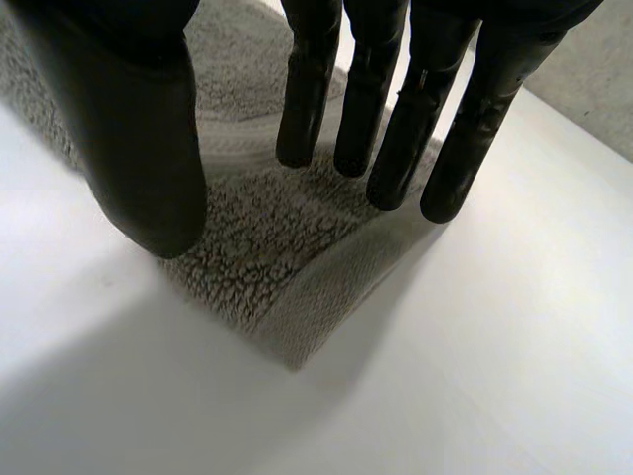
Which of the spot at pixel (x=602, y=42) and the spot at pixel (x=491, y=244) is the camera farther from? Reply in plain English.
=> I'd go with the spot at pixel (x=602, y=42).
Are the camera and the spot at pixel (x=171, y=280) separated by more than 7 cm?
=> Yes.
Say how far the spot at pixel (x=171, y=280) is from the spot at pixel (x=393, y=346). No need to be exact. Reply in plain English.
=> Approximately 8 cm.
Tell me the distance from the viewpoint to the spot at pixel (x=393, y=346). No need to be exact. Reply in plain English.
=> Roughly 15 cm.
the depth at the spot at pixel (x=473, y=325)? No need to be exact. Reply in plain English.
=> Close to 17 cm.
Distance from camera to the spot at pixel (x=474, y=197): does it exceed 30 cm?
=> No.
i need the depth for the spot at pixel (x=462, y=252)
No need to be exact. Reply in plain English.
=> Maybe 20 cm.
